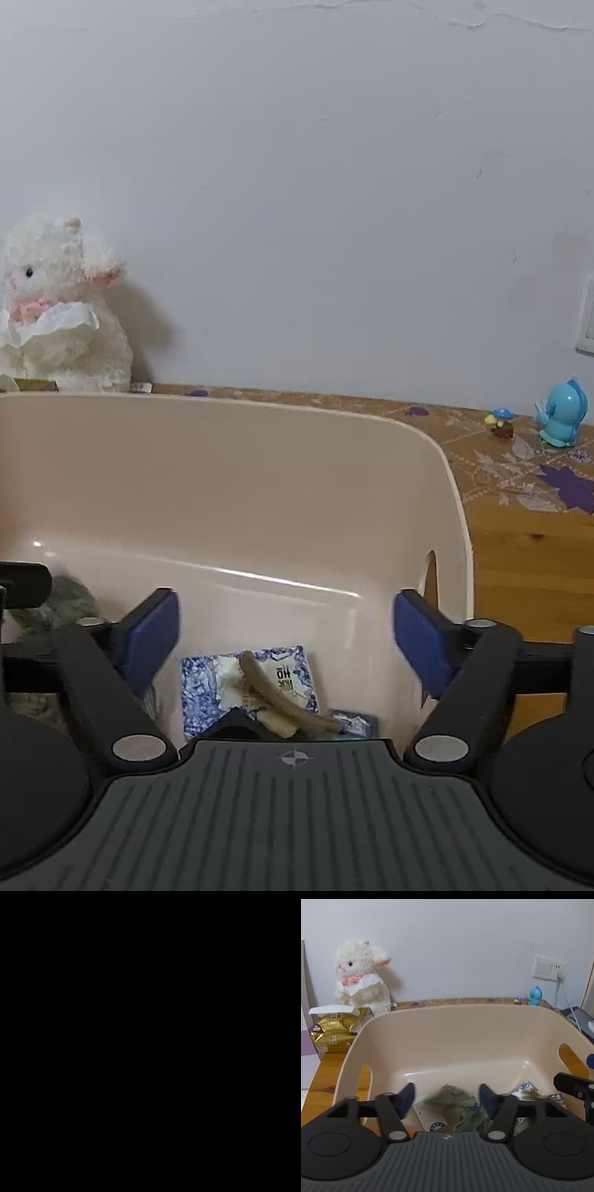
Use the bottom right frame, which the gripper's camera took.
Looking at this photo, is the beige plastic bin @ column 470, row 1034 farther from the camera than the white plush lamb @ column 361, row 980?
nope
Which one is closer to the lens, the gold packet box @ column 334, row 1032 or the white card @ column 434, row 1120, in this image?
The white card is in front.
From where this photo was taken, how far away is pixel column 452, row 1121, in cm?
Close to 20.7 cm.
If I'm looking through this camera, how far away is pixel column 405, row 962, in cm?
I'd estimate 44.4 cm.
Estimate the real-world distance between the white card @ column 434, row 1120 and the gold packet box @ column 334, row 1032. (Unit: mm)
Roughly 276 mm in a straight line.
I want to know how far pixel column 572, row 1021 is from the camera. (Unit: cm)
52.4 cm from the camera.
